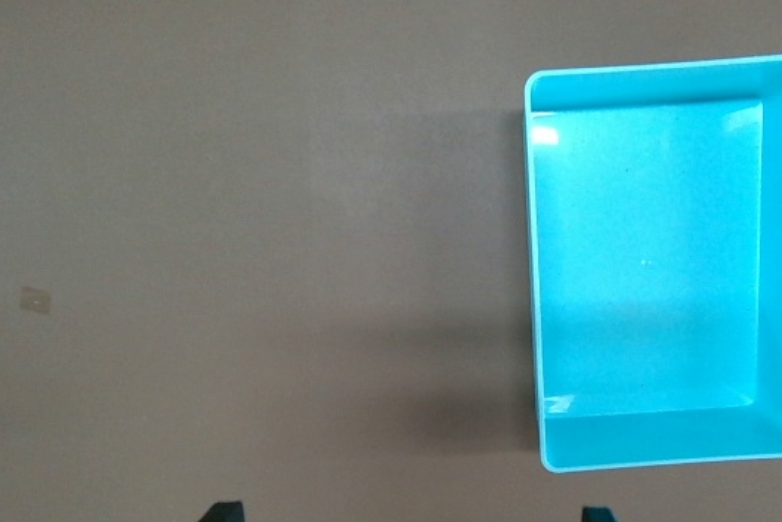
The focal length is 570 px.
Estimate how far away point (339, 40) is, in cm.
52.4
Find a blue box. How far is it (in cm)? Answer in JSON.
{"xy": [683, 181], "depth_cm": 53.9}
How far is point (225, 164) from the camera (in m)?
0.541
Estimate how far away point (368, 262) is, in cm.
55.4
